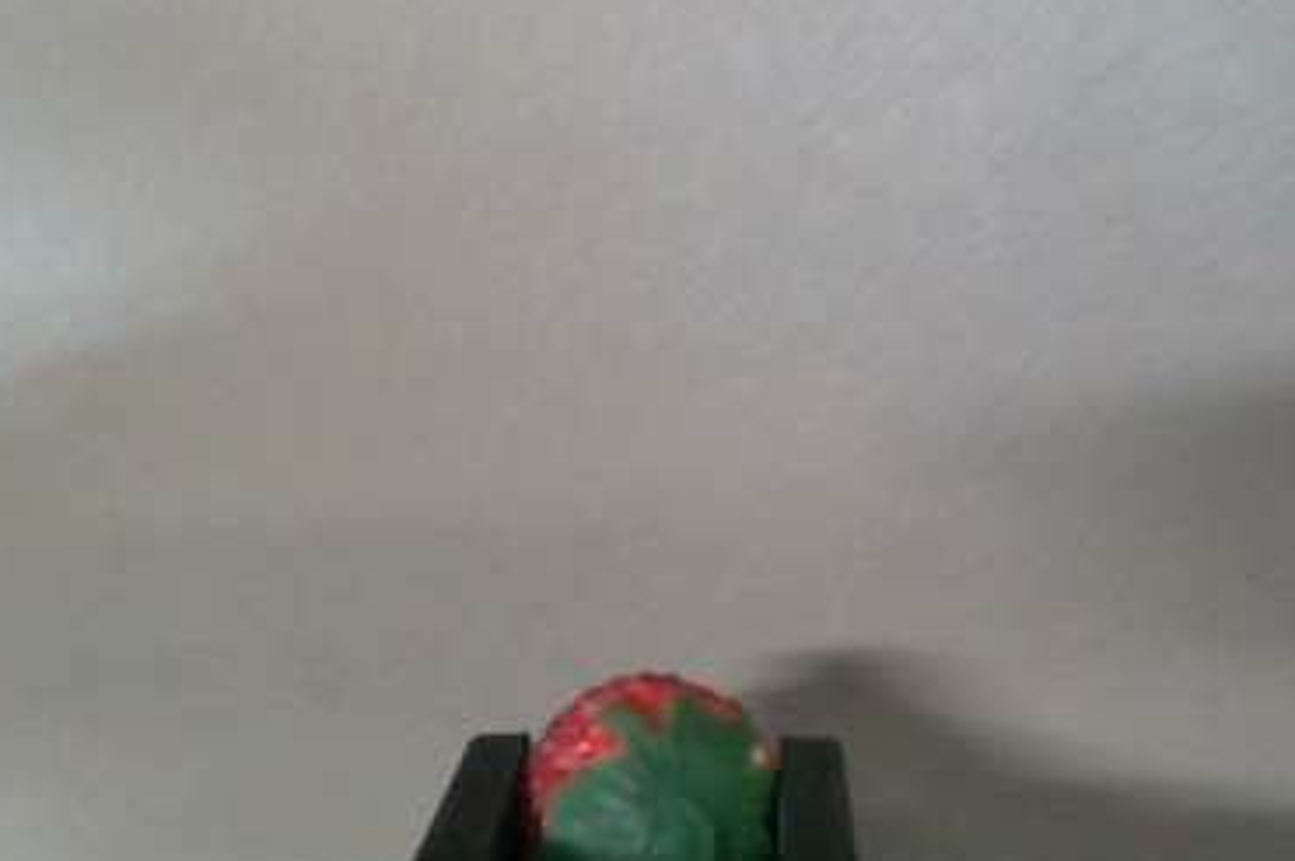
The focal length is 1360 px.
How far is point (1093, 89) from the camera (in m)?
0.16
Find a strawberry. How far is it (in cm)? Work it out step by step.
Position in the image: (652, 775)
Edges: (526, 829), (771, 829)
Size in pixels = 771 - 526 = 245 px
Actual size ≈ 2.5 cm
Depth = focal length × actual size / size in pixels = 1360 × 2.5 / 245 = 13.9 cm
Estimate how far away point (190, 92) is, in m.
0.22
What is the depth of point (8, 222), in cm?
24.7
